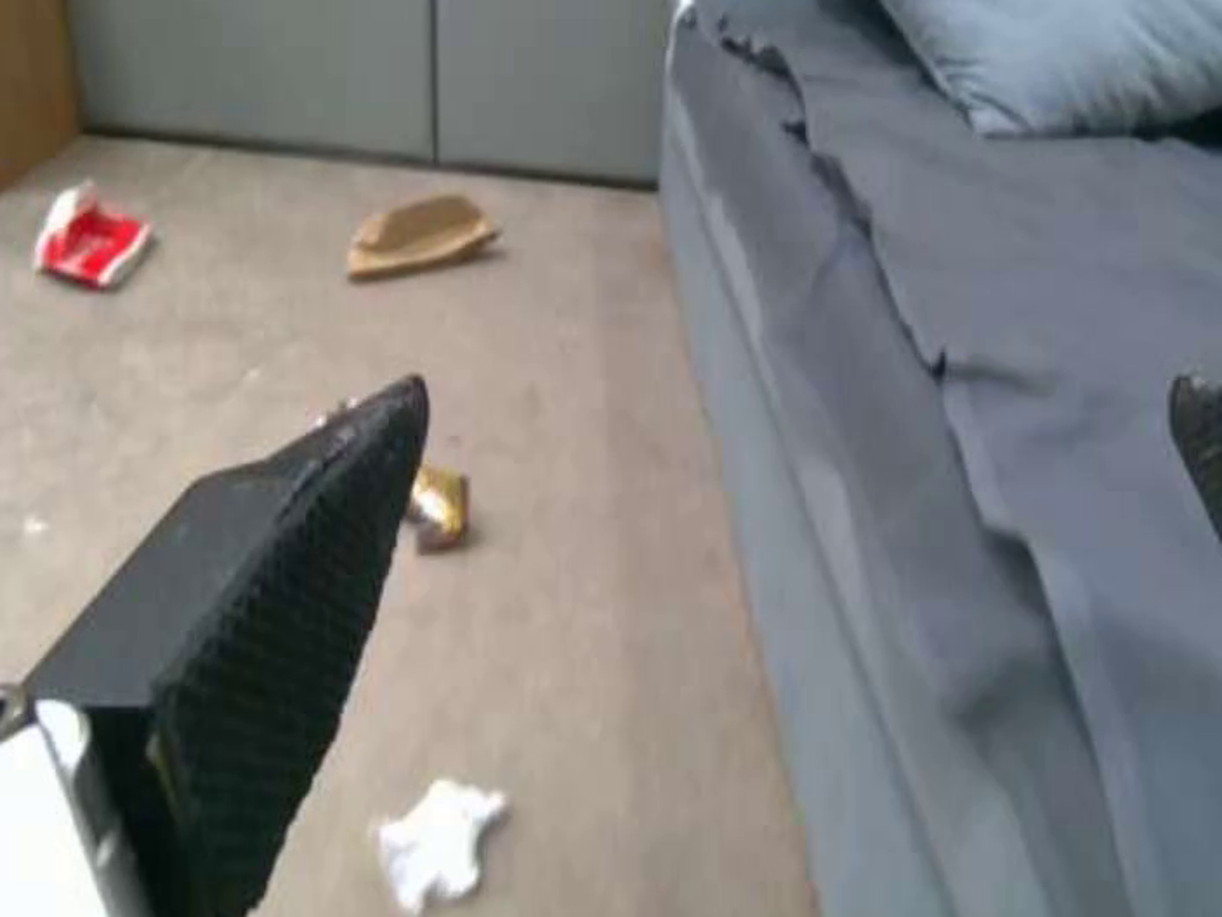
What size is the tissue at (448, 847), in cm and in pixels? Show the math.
True span ≈ 6.3 cm
Edges: (415, 803), (478, 886)
Span in pixels = √((478 - 415)² + (886 - 803)²) = 104 px
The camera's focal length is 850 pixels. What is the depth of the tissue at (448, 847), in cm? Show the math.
Distance = focal length · true span / span in pixels = 850 · 6.3 / 104 = 51.5 cm
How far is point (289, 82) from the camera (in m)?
1.433
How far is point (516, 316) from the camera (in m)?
1.120
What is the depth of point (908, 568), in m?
0.330
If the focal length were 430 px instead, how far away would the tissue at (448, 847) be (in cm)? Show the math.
Distance = focal length · true span / span in pixels = 430 · 6.3 / 104 = 26.0 cm
